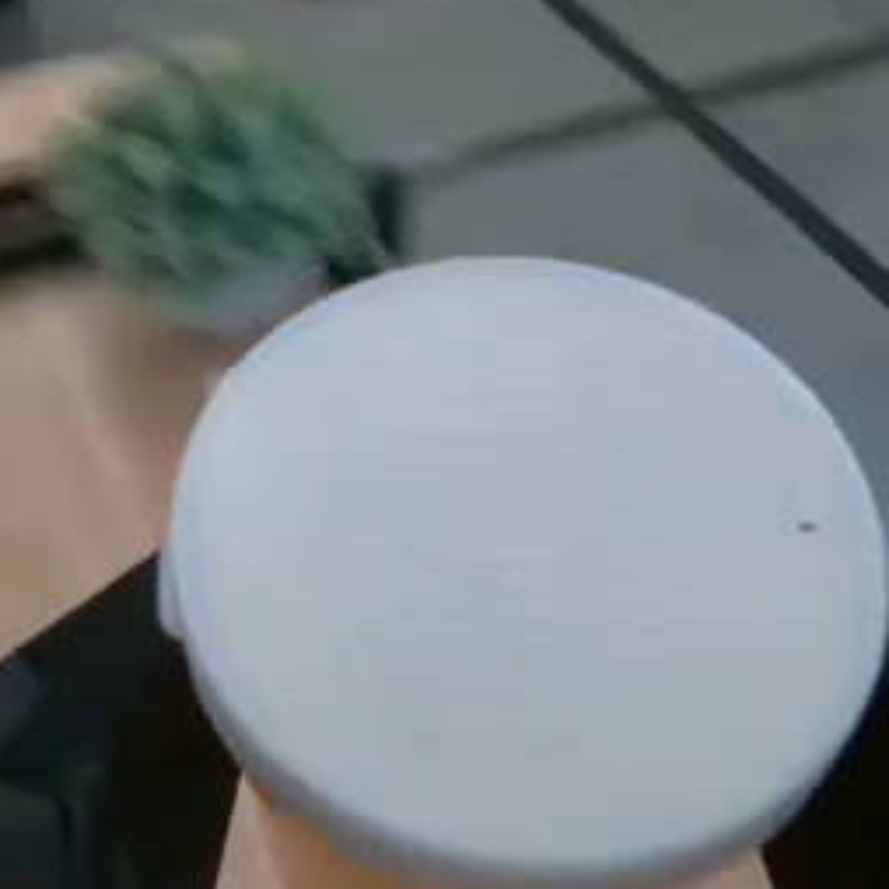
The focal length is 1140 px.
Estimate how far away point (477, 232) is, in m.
1.968
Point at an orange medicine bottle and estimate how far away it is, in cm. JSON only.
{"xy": [516, 593], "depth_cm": 7.6}
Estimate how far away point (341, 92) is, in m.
2.256
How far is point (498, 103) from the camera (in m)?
2.247
